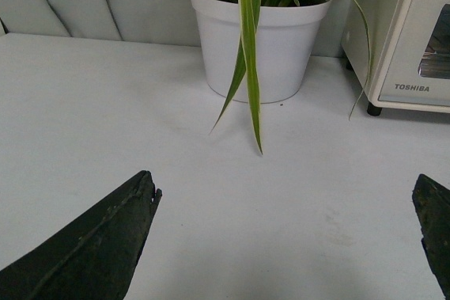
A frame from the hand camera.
**Question:** How far does the hand need to go straight ahead to be even with the oven at <409, 50>?
**Answer:** 25.6 cm

**Question:** left shift needed to align gripper with the oven at <409, 50>? Yes or no?
**Answer:** no

